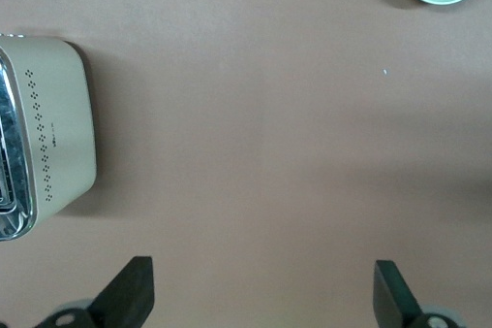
Prompt: Should the hand be moved left or right to match up with the toaster?
A) right B) left
Response: B

Prompt: Which way, up or down in the wrist camera picture, should the jaws move so they point straight at the toaster?
A) down B) up
Response: B

Prompt: remaining gripper advance to the toaster?
A) 291mm B) 621mm
Response: A

